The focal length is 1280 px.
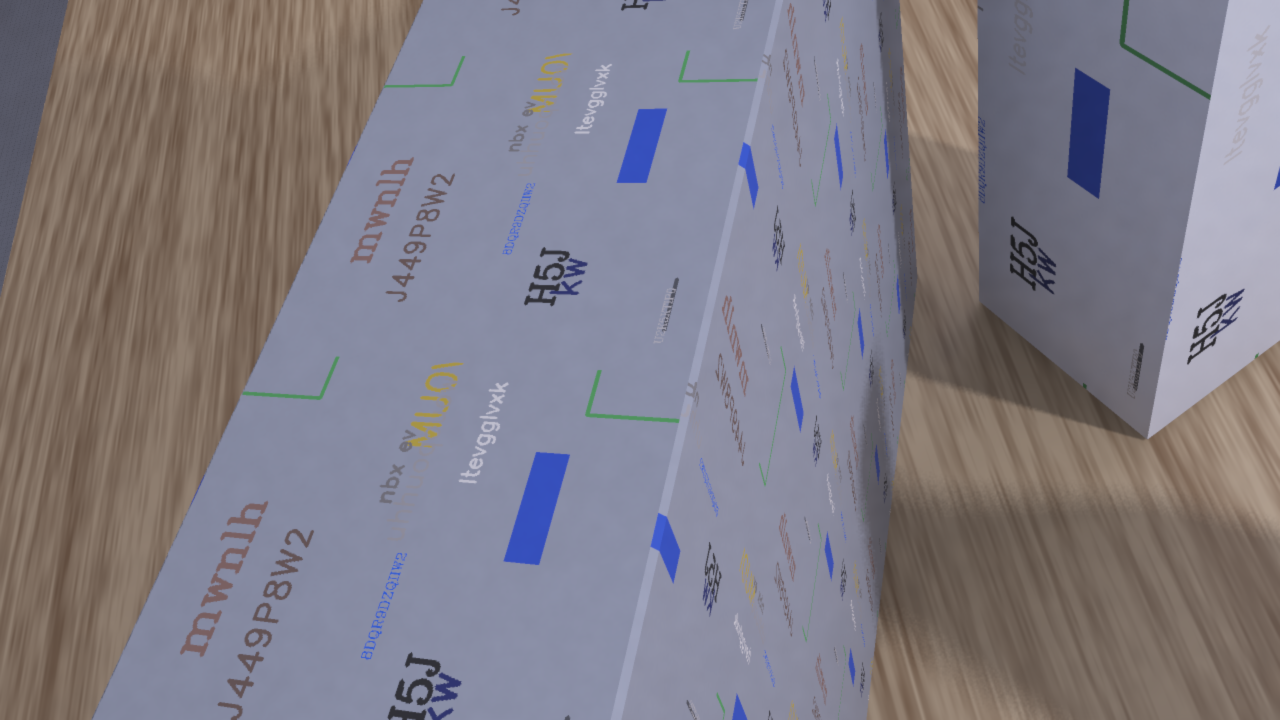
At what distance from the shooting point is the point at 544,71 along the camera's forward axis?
0.184 metres

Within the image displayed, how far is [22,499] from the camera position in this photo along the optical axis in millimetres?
440

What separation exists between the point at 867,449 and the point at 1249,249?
110 mm

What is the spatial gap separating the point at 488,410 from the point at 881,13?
0.595ft

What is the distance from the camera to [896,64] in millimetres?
326

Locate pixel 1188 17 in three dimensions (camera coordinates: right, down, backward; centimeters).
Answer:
(10.8, -6.8, -25.2)

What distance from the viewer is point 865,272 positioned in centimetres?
28.7

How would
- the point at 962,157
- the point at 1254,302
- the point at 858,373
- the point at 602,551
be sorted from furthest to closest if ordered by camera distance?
the point at 962,157 > the point at 1254,302 > the point at 858,373 > the point at 602,551

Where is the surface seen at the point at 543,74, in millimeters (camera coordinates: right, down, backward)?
(-14, -41, -184)

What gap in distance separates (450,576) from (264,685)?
0.022 meters

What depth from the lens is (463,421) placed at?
0.490 ft

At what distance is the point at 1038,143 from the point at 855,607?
0.126 m

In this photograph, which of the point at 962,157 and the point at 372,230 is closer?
the point at 372,230

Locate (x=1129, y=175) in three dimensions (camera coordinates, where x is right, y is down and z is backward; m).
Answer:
(0.114, -0.043, -0.298)

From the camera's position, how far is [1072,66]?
293 mm

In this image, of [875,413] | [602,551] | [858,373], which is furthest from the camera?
[875,413]

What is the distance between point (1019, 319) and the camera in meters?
0.386

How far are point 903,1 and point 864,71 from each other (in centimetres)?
24.5

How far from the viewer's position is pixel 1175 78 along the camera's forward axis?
0.872ft

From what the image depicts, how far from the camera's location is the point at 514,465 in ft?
0.473

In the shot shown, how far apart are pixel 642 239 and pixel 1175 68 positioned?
15.8 cm

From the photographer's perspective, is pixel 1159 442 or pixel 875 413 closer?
pixel 875 413
